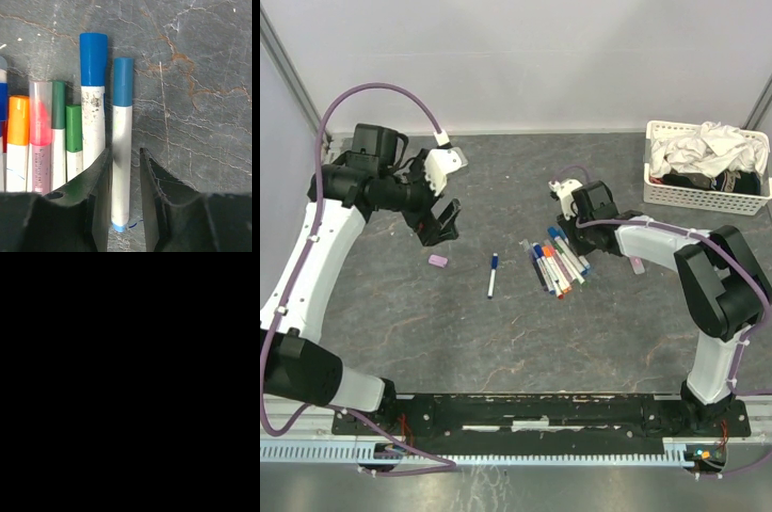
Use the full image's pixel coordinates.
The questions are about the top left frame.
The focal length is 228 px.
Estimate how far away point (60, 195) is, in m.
0.07
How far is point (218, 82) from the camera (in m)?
0.15
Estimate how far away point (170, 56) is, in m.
0.15
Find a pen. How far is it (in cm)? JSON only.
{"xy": [121, 136], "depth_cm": 14.9}
